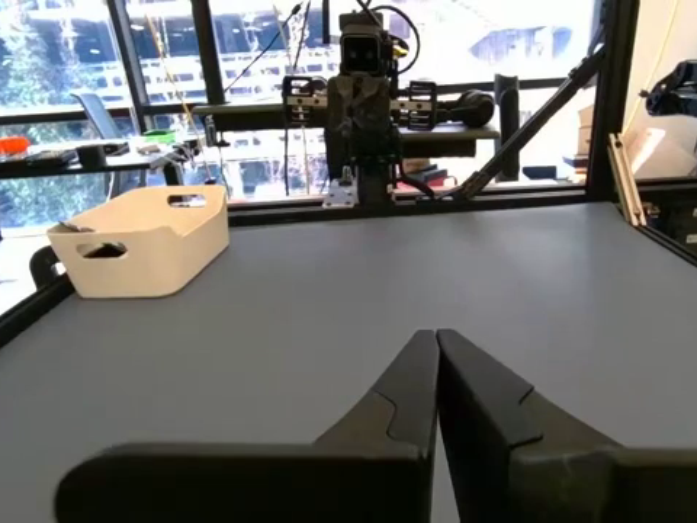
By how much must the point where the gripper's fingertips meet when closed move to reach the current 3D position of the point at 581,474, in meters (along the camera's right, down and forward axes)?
(0.001, -0.001, -0.068)

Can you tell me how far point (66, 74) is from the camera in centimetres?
312.8

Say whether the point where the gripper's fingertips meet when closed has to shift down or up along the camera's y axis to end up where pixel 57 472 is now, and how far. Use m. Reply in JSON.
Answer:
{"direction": "down", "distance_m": 0.113}

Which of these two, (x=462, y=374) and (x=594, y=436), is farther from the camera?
(x=462, y=374)

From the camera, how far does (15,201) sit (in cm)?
333.3

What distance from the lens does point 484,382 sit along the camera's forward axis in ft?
0.248

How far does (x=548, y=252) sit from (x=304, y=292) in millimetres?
298

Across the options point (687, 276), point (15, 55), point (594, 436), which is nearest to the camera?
point (594, 436)

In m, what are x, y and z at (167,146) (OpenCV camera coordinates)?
(-0.816, -0.524, 2.212)

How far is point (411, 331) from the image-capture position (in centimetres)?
42.3

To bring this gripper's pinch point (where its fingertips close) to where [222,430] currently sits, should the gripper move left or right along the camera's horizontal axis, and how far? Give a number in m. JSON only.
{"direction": "left", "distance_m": 0.105}

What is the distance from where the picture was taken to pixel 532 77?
316.1 cm

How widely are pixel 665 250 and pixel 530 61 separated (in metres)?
3.057

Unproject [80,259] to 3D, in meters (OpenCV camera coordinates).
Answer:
(-0.286, -0.002, 0.527)

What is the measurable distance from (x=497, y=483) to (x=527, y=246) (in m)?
0.557

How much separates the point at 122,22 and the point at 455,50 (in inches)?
84.66

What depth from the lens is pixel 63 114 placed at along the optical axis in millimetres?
3091

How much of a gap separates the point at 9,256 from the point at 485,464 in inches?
149.36

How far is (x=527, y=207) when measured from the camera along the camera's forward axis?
722mm

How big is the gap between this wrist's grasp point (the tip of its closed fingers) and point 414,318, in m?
0.338

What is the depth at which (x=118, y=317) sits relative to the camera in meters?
0.503

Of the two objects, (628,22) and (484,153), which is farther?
(484,153)

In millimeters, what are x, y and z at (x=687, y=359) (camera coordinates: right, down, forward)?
(266, 77, 344)

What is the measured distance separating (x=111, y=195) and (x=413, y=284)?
2.778 meters

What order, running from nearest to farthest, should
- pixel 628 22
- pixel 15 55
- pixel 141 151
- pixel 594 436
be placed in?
pixel 594 436 → pixel 628 22 → pixel 141 151 → pixel 15 55

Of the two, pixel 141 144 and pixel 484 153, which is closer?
pixel 484 153

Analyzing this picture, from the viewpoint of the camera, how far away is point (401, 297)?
1.589 ft
